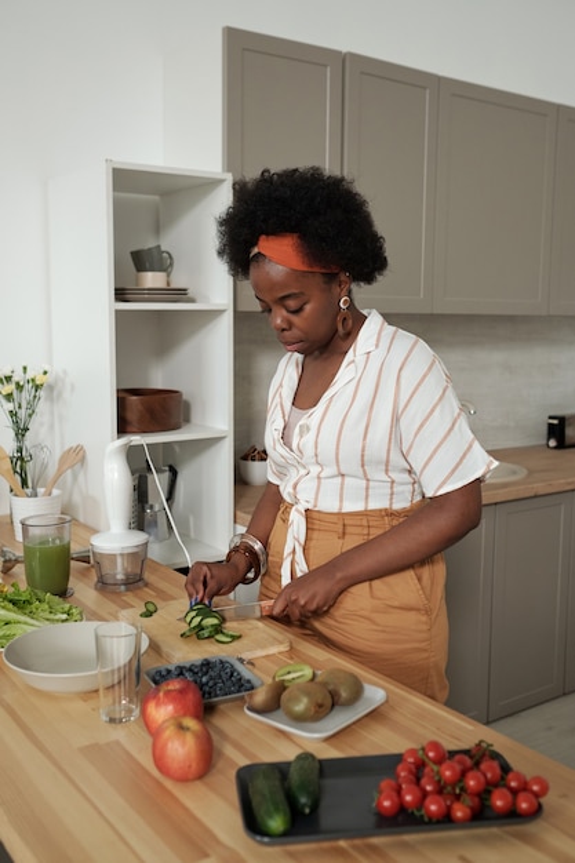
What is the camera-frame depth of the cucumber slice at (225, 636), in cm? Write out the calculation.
Edge pixels: (214, 633), (237, 640)
Real size across the line of sight ≈ 4.1 cm
Size in pixels = √((237 − 214)² + (640 − 633)²) = 24 px
Focal length ≈ 890 px
Distance = focal length × real size ÷ size in pixels = 890 × 4.1 ÷ 24 = 152.0 cm
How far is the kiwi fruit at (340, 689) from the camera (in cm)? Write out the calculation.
Edge pixels: (317, 682), (362, 682)
Real size across the line of sight ≈ 6.4 cm
Size in pixels = 362 − 317 = 45 px
Distance = focal length × real size ÷ size in pixels = 890 × 6.4 ÷ 45 = 126.6 cm
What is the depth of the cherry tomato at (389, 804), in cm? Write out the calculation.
Edge pixels: (388, 790), (388, 818)
Real size across the line of sight ≈ 3.0 cm
Size in pixels = 818 − 790 = 28 px
Distance = focal length × real size ÷ size in pixels = 890 × 3.0 ÷ 28 = 95.4 cm
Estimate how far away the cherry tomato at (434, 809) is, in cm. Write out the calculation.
Edge pixels: (435, 793), (435, 821)
Real size across the line of sight ≈ 3.0 cm
Size in pixels = 821 − 793 = 28 px
Distance = focal length × real size ÷ size in pixels = 890 × 3.0 ÷ 28 = 95.4 cm
